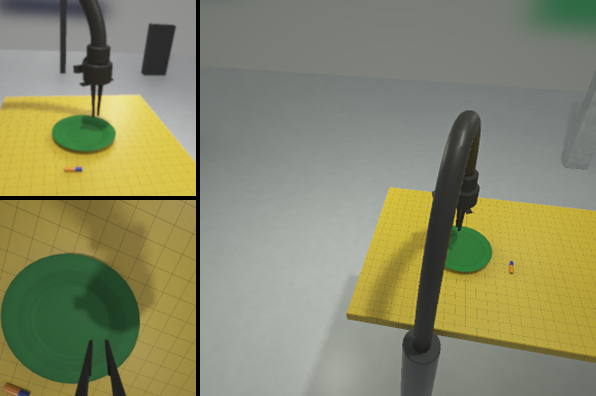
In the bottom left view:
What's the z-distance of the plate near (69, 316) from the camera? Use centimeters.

17.7cm.

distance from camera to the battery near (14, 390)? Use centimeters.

19.7cm.

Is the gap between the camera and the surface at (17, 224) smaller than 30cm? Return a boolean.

True

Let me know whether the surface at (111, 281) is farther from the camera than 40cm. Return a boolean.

False

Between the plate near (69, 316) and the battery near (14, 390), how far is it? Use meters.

0.161m.

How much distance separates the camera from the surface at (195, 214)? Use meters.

0.158m.

